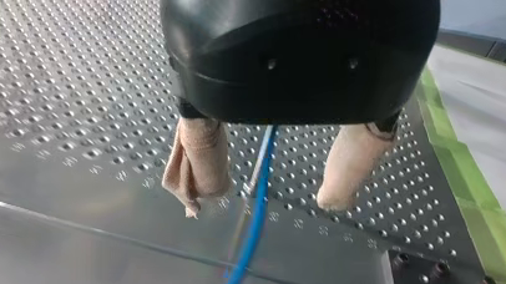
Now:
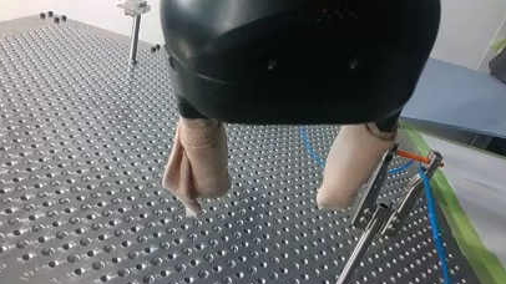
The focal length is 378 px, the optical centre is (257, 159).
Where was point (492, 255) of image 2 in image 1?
[462, 146]
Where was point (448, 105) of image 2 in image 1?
[453, 10]
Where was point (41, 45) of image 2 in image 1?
out of view
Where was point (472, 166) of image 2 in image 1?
[468, 70]
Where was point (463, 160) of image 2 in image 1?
[458, 64]
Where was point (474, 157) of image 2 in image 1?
[472, 62]
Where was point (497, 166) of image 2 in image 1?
[497, 71]
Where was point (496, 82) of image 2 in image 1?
out of view
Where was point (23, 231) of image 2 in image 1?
out of view
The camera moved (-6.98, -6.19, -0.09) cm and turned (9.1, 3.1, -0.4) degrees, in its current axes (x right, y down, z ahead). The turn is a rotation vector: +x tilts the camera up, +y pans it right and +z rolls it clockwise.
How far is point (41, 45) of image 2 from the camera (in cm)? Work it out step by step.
In image 1: out of view, so can't triangulate
Estimated depth ~ 65.7 cm
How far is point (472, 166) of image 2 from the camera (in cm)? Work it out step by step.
In image 1: (468, 70)
Lens distortion: small
With the camera's turn undone = (468, 70) rotated by (-9.1, -3.1, 0.4) degrees = (438, 134)
Shift in x = 438 - 472 = -34 px
Pixels from centre = 438 - 257 = 181 px
Depth = (focal length * move right - pixels from centre * move ahead) / shift = (378 * (-6.98) - 181 * (-0.09)) / (-34) = (-2638.44 - (-16.29)) / (-34) = -2622.15 / (-34) = 77.1 cm
